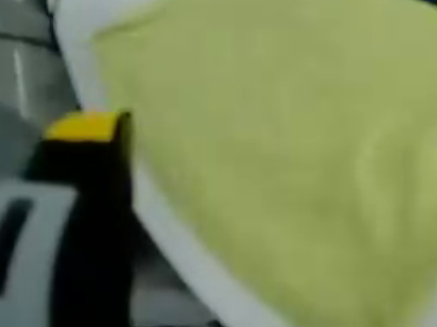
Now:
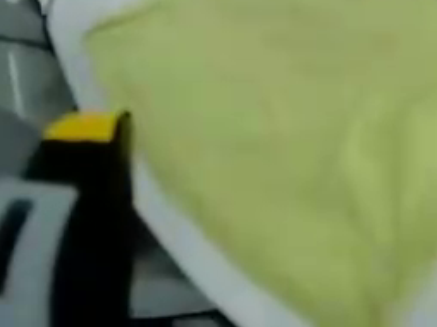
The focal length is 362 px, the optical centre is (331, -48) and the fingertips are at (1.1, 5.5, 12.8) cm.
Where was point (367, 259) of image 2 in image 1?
[372, 274]
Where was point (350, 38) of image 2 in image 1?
[358, 54]
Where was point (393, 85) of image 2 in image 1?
[402, 103]
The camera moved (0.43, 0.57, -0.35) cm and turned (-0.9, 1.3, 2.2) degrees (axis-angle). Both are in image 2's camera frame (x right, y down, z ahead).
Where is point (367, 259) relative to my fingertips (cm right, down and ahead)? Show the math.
In image 1: (372, 274)
Lens distortion: too large to triangulate
Depth: about 12.7 cm
Right of the camera: about 1.7 cm
Down from the camera: about 14.8 cm
From the fingertips = (right, down, depth) - fingertips = (1.7, 14.8, 12.7) - (1.1, 5.5, 12.8) = (0.6, 9.3, -0.1) cm
Between the fingers? no
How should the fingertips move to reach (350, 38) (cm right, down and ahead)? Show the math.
In image 1: (358, 54)
Lens distortion: small
Corrected for the turn = (358, 54) rotated by (0.9, -1.3, -2.2) degrees = (353, 47)
Parallax in y = 47 - 38 = 9 px, too small to triangulate
Depth: about 25.6 cm
Right of the camera = (x - centre x) * depth / focal length = (350 - 331) * 25.6 / 362 = 1.3 cm
Down from the camera = (y - centre y) * depth / focal length = (38 - (-48)) * 25.6 / 362 = 6.1 cm
From the fingertips = (right, down, depth) - fingertips = (1.3, 6.1, 25.6) - (1.1, 5.5, 12.8) = (0.2, 0.6, 12.8) cm
Between the fingers? no
